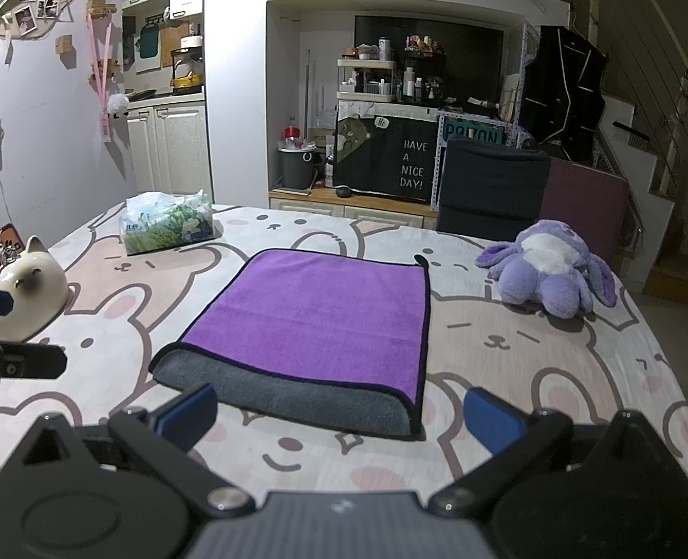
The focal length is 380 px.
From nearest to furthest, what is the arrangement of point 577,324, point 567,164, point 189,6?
point 577,324 < point 567,164 < point 189,6

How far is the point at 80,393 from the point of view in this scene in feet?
1.19

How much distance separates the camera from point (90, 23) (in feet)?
2.68

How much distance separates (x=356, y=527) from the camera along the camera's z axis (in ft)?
0.16

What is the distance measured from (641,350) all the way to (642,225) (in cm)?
203.9

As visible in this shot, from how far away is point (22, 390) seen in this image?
0.35 meters

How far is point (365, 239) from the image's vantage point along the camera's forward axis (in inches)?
28.17

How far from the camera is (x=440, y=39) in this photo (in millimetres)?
2043

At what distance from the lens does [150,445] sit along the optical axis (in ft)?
0.23

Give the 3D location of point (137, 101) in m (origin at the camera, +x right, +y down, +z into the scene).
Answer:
(-1.508, -1.335, 2.304)

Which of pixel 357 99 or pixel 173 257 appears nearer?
pixel 173 257

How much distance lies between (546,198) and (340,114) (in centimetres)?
127.8

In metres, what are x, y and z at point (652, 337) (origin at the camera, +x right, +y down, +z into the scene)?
(0.518, 0.088, 0.480)

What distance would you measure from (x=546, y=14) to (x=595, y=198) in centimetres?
102.9

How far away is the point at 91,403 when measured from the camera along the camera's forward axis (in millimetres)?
352

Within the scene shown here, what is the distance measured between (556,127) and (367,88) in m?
1.11

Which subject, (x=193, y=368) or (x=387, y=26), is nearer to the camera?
(x=193, y=368)

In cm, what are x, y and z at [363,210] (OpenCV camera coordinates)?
(11.9, -42.0, 231.4)

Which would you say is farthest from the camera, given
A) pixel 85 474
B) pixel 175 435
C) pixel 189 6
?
pixel 189 6

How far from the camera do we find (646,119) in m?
1.54

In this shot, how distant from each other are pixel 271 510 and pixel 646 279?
2.84 metres

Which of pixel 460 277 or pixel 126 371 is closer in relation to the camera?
pixel 126 371

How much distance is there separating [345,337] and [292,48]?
241.3 centimetres
